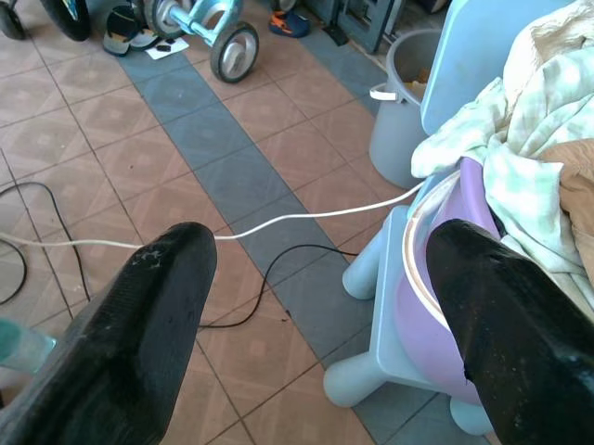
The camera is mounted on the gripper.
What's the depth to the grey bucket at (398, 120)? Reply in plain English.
0.894m, roughly.
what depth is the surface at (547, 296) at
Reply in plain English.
0.062m or so.
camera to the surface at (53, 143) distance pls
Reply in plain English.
I'd estimate 0.994m.
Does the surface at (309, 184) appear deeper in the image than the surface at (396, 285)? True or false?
True.
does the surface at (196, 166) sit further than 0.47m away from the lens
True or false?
True.
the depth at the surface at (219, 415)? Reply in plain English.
About 0.742m.
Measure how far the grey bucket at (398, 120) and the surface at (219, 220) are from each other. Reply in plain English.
Close to 0.497m.
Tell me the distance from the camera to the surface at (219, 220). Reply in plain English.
The depth is 0.945m.
